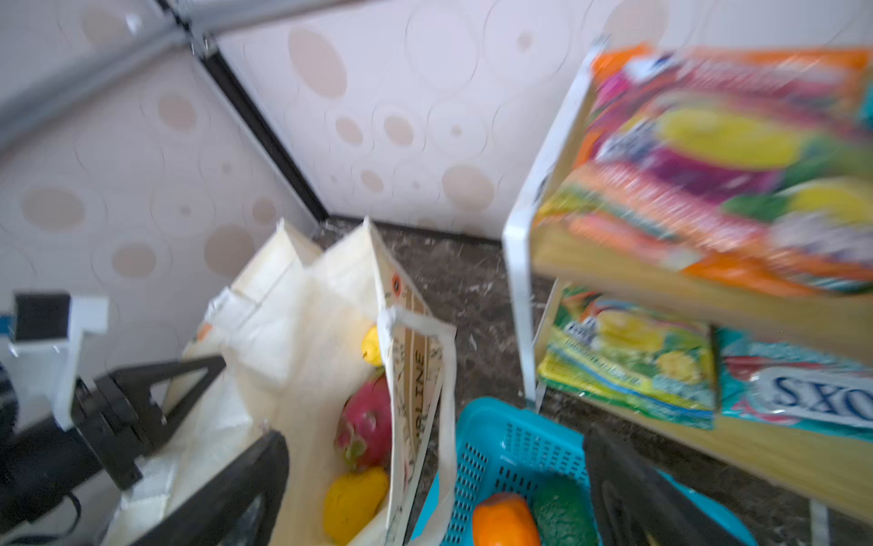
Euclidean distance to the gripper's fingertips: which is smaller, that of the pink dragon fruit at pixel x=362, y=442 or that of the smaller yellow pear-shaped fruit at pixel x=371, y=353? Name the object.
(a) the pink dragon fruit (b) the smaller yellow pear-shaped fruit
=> a
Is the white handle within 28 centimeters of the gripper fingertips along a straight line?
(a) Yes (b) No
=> a
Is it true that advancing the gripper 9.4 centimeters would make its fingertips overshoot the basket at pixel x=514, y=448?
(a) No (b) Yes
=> a
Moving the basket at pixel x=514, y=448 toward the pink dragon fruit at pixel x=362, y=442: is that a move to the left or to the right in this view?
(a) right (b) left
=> b
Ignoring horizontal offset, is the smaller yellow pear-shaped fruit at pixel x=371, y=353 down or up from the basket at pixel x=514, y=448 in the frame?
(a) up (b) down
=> a
